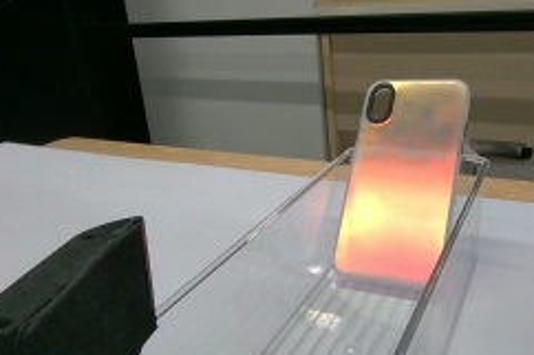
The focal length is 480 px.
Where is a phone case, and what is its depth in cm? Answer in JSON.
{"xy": [415, 113], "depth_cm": 32.9}
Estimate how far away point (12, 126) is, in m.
1.412
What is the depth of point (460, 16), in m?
1.039
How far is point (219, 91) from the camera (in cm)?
173.3
